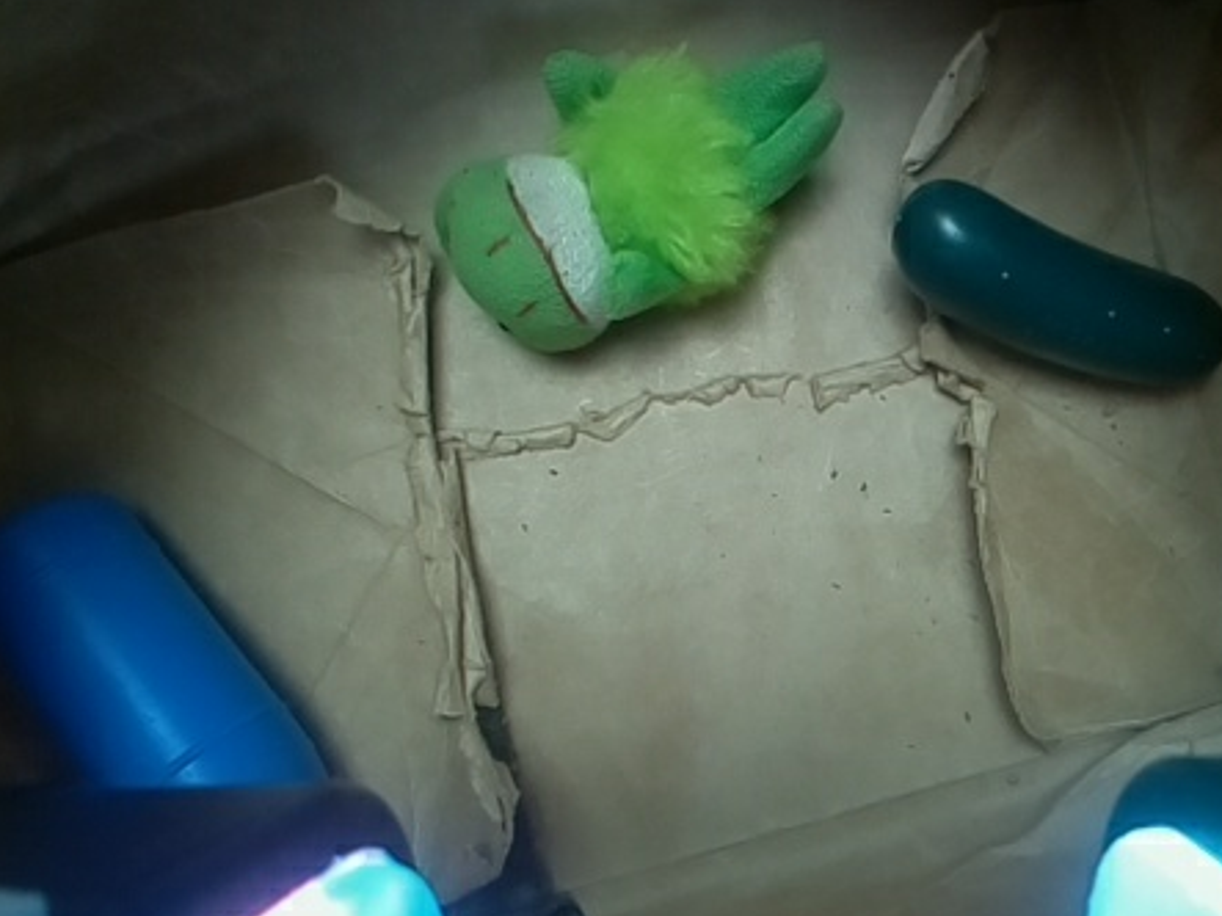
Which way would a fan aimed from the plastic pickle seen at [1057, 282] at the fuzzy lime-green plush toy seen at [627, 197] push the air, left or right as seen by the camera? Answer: left
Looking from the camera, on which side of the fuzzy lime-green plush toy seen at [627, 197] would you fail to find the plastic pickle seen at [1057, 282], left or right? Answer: left
